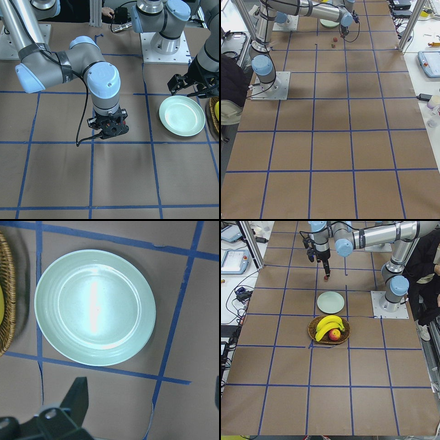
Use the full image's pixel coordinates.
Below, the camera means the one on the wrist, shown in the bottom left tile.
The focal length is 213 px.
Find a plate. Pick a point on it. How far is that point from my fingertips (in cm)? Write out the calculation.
Where the fingertips would meet: pixel (151, 381), depth ≈ 15.9 cm
Plate: pixel (95, 308), depth ≈ 36.6 cm
Forward = object depth - fingertip depth = 36.6 - 15.9 = 20.7 cm
Right of the fingertips ≈ -8.1 cm
Down from the fingertips ≈ -7.6 cm
Total distance = sqrt(forward^2 + right^2 + down^2) = sqrt(20.7^2 + (-8.1)^2 + (-7.6)^2) = 23.5 cm
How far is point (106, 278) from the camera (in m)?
0.345
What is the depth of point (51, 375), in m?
0.431
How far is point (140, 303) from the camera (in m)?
0.353
